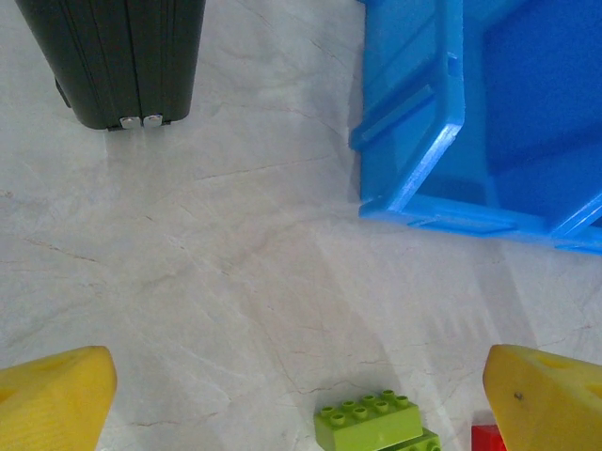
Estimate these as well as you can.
How far away from the viewer does the point at 428,422 sit?
A: 66 centimetres
B: 28 centimetres
C: 18 centimetres
D: 43 centimetres
-> B
Range to the green lego at pixel 372,424?
A: 15 centimetres
B: 23 centimetres
-> B
What's the depth to the point at 197,361?
A: 23 centimetres
B: 7 centimetres
C: 13 centimetres
-> A
Determine whether the point at 347,319 is positioned at a distance of less than 10 centimetres from the camera.
A: No
B: Yes
-> A
How far back from the lens is the point at 264,210?
A: 26 centimetres
B: 17 centimetres
-> A
